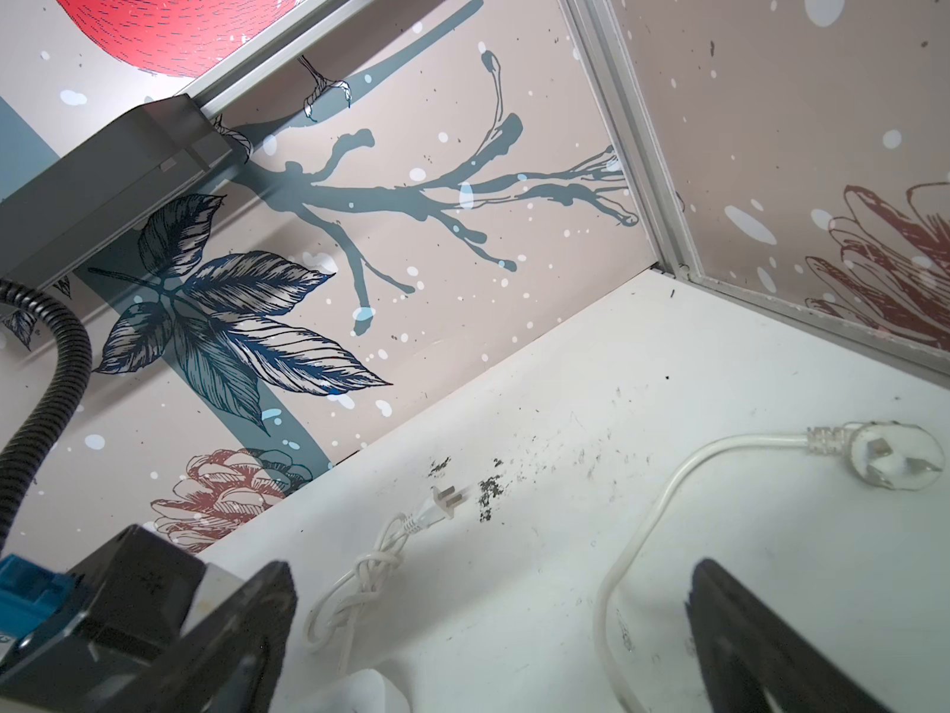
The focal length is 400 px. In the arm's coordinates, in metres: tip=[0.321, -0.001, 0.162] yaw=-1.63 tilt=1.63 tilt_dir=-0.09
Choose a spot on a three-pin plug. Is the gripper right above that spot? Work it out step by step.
Three-pin plug: at (886, 458)
Where the gripper would land: below the image
Offset right in the image: about 0.152 m
Offset up in the image: about 0.093 m
Image right, in the arm's axes = (cos(yaw), sin(yaw)) = (cos(-1.63), sin(-1.63)) = (-0.059, -0.998)
Image up, in the arm's axes = (-sin(yaw), cos(yaw)) = (0.998, -0.059)
Move = offset right * image right + offset up * image up = 0.152 * (-0.059, -0.998) + 0.093 * (0.998, -0.059) = (0.084, -0.157) m
Goal = tip + move = (0.321, -0.001) + (0.084, -0.157) = (0.405, -0.158) m
Length of the move = sqrt(0.084^2 + (-0.157)^2) = 0.178 m
Lined up (within 0.02 m)? 0.178 >= 0.02, so no
